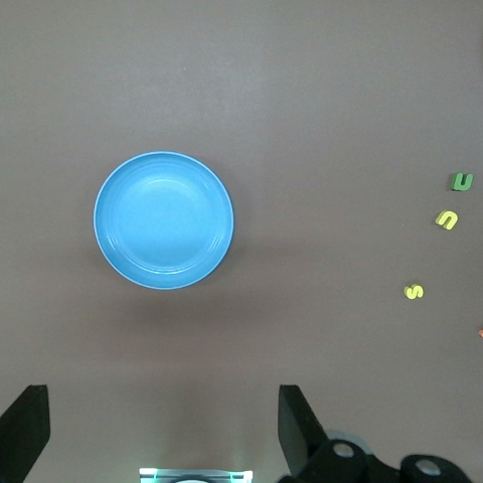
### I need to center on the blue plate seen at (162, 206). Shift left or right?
left

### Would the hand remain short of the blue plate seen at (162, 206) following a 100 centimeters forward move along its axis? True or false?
false

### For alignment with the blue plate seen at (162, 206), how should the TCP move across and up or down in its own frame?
2.9 centimeters left / 8.3 centimeters up

